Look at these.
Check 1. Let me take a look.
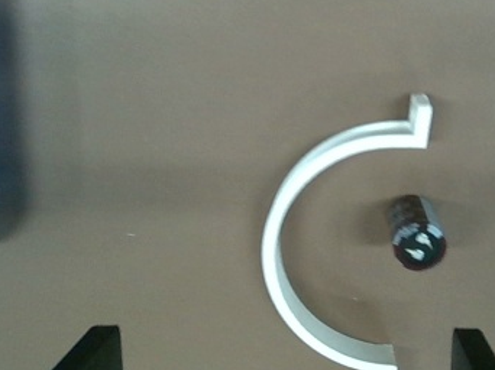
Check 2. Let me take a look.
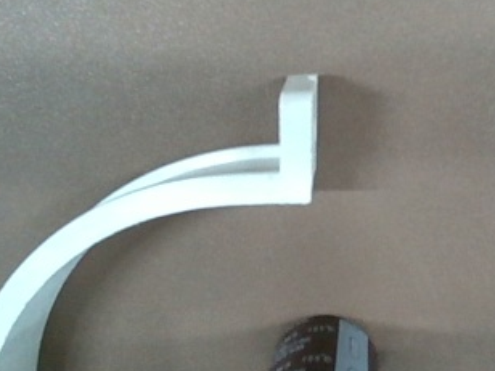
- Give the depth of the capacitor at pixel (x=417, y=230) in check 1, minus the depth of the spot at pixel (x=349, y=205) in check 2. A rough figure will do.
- 6 in
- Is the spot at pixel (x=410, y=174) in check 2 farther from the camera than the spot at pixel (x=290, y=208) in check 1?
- no
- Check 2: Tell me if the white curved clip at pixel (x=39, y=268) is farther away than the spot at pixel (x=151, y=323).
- no
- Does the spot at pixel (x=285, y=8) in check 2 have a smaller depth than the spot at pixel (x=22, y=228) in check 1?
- yes
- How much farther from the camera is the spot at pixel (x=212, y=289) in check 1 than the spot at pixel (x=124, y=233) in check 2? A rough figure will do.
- 8 in
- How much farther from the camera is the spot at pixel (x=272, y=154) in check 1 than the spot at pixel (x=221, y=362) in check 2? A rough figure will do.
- 7 in
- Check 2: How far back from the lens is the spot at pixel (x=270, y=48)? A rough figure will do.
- around 6 in
